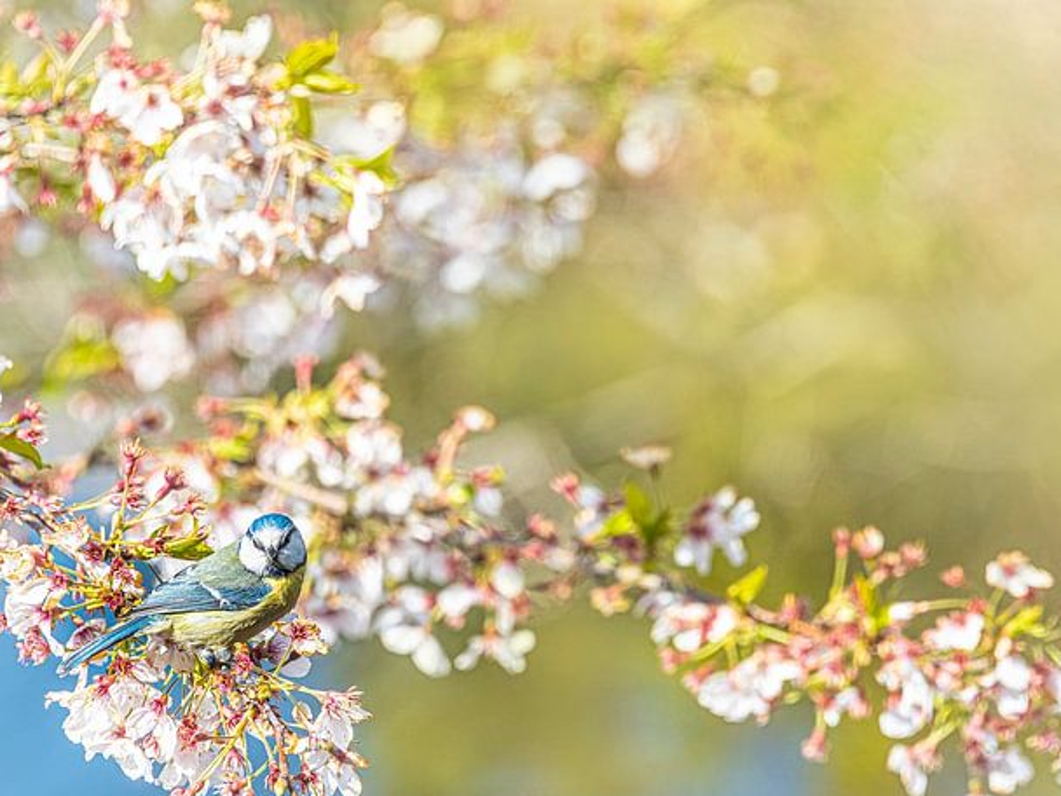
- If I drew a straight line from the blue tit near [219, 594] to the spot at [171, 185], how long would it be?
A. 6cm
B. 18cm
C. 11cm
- B
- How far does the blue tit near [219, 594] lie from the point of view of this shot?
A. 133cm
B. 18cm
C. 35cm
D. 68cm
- D
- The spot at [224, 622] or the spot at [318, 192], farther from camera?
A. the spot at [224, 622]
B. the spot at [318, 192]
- B
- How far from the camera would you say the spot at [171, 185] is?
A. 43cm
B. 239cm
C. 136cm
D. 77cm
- D
